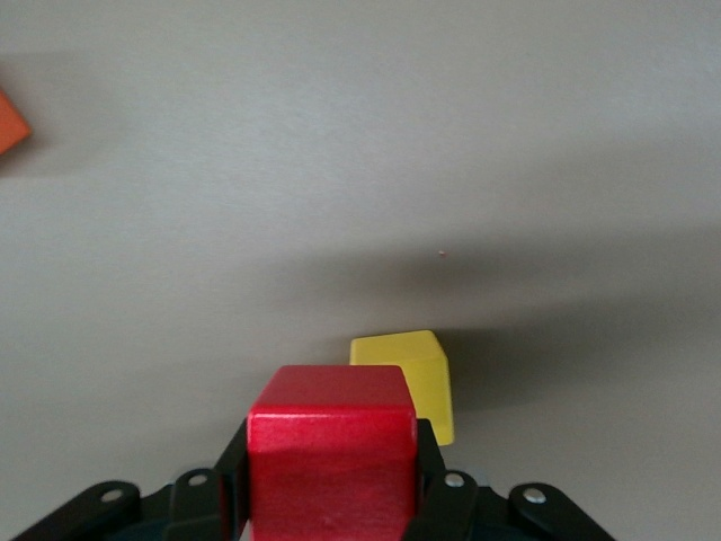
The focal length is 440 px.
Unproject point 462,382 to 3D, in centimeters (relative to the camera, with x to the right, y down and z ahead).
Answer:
(6.2, 6.7, 27.4)

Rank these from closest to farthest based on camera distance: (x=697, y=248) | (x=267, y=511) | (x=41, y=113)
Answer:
1. (x=267, y=511)
2. (x=41, y=113)
3. (x=697, y=248)

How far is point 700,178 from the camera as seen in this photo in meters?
0.252

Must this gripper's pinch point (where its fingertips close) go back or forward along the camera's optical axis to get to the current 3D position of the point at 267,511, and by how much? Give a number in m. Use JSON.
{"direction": "back", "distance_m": 0.037}

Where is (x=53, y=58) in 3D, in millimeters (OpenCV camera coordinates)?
(-168, -118, 234)

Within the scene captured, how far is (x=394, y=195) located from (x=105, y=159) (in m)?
0.166

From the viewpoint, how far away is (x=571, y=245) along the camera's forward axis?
0.259 m

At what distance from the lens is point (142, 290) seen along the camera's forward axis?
26.1 cm

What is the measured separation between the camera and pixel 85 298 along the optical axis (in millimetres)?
261

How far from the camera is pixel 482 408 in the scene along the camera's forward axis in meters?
0.278

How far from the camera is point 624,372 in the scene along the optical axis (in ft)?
0.902

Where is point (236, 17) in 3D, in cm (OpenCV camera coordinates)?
(-6.9, -13.9, 23.3)

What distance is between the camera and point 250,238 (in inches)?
10.07

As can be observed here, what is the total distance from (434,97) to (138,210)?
18.1 centimetres

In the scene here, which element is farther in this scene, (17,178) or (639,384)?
(639,384)

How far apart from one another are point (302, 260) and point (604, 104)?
193 millimetres

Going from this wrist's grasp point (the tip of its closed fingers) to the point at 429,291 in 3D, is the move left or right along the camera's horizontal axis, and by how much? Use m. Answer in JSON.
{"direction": "right", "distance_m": 0.050}

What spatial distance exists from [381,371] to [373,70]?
0.548 ft

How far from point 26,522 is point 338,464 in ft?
0.954

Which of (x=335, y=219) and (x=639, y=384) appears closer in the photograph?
(x=335, y=219)

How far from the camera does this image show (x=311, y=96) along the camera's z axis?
24.1 cm

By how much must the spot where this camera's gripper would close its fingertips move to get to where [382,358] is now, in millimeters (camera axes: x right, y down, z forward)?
(20, -18, 68)

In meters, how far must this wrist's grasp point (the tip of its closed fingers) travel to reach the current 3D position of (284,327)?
0.113

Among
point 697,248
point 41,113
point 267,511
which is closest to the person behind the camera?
point 267,511

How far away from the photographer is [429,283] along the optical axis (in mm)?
262

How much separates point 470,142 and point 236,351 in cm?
18.6
